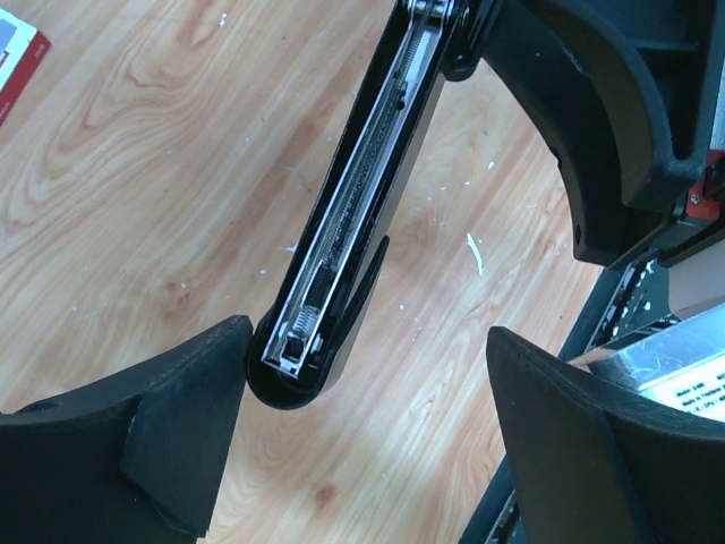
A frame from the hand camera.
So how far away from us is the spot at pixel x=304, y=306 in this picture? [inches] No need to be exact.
5 inches

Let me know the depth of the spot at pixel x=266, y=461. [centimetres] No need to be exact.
30 centimetres

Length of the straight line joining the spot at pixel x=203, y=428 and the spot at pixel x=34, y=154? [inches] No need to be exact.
10 inches

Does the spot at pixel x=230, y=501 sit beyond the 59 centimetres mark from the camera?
No

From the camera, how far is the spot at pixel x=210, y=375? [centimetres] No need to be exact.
11 centimetres

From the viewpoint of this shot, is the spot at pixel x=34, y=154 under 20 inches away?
Yes

